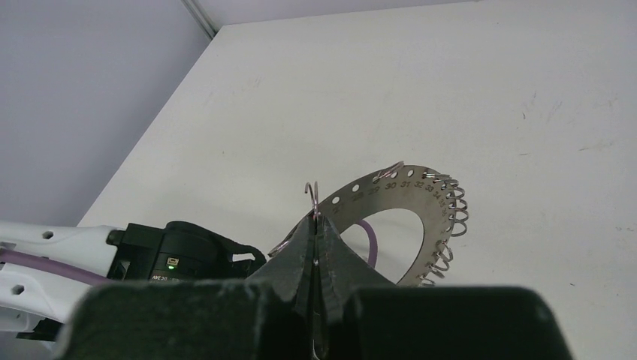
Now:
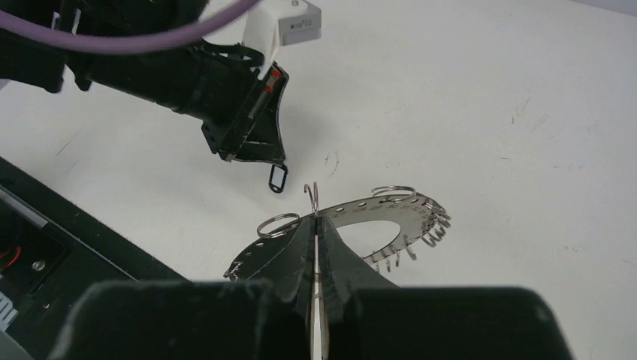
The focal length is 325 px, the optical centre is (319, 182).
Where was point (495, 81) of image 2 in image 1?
[497, 85]
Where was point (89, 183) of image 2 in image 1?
hidden
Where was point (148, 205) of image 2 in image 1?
hidden
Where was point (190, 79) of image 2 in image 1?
moved
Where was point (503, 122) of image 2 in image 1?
[515, 120]
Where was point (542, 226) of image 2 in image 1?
[584, 212]
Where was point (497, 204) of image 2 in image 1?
[528, 200]
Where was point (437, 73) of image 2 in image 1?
[438, 94]
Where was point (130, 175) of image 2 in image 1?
hidden
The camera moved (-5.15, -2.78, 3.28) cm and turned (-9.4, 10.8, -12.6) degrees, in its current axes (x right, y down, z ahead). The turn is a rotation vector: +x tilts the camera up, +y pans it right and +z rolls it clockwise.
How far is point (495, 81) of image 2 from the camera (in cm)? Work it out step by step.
Same point in image 1: (497, 85)
Lens distortion: small
With the camera's turn undone = (497, 85) rotated by (9.4, -10.8, 12.6) degrees = (453, 70)
Parallax in x = 453 − 495 = -42 px
Pixels from centre = 453 − 319 = 134 px
Depth = (focal length × move right − pixels from centre × move ahead) ÷ parallax = (325 × (-5.15) − 134 × 3.28) ÷ (-42) = (-1673.75 − 439.52) ÷ (-42) = -2113.27 ÷ (-42) = 50.3 cm
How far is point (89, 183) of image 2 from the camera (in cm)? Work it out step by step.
Same point in image 1: hidden, so can't triangulate
Depth ≈ 48.4 cm
